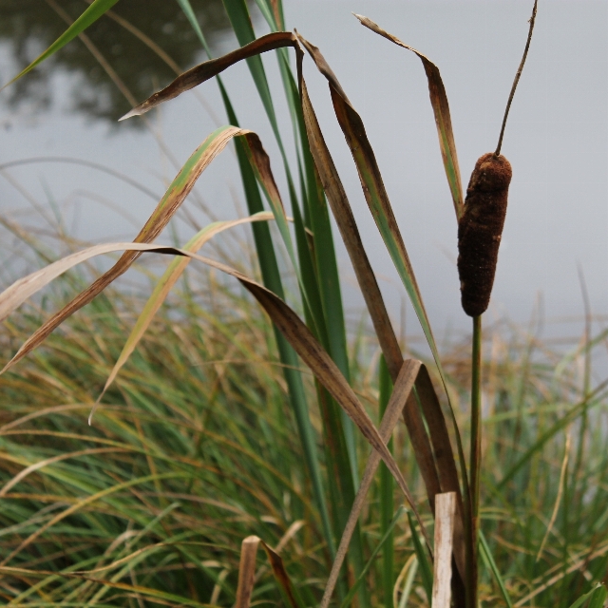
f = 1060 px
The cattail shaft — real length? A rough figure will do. Around 6 inches
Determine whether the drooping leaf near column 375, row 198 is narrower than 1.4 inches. Yes
